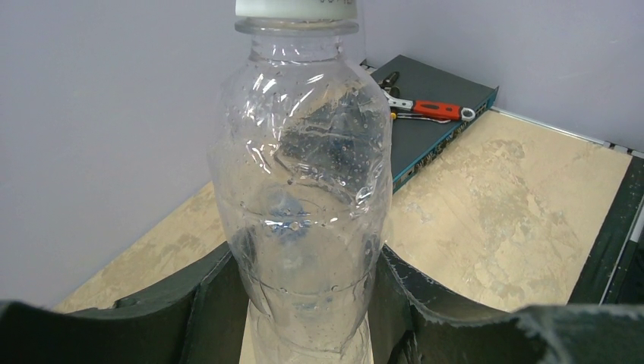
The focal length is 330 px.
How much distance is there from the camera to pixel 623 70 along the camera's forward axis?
60.6 centimetres

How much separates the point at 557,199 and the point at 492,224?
13.6cm

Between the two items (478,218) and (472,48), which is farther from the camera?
(472,48)

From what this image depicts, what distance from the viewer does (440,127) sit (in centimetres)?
70.8

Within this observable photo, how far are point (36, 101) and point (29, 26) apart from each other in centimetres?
10.3

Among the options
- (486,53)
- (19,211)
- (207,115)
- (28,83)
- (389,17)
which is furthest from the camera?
(389,17)

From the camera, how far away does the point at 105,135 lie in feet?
1.87

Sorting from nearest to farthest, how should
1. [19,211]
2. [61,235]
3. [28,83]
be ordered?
[28,83] → [19,211] → [61,235]

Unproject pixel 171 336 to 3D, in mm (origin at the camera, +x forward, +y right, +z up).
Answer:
(65, -31, -31)

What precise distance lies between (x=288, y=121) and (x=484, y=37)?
32.13 inches

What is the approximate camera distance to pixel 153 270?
64.2 centimetres

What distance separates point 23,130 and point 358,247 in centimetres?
61.4

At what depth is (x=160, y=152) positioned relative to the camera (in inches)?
26.00

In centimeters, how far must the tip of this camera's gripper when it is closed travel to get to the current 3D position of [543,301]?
51.2

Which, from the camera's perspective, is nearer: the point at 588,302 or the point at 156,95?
the point at 588,302

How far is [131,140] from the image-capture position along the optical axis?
60.7 centimetres

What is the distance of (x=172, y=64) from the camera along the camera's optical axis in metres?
0.61

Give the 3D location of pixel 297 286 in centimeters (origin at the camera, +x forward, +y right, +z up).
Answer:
(9.2, -0.8, -2.9)

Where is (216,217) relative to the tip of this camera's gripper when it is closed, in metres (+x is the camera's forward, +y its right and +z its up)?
(0.556, -0.230, -0.049)

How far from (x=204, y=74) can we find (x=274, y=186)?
0.66m

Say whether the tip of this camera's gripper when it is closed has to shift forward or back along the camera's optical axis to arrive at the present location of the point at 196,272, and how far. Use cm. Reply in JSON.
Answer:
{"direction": "back", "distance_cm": 5.4}

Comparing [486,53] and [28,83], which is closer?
[28,83]

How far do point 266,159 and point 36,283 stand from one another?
740 millimetres

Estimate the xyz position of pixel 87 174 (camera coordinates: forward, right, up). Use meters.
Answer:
(0.575, -0.422, 0.017)

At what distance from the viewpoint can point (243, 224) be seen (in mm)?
89

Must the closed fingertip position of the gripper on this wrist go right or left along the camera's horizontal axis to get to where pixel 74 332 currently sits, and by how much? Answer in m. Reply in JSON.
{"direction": "left", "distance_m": 0.026}

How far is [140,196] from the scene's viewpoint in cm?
66.5
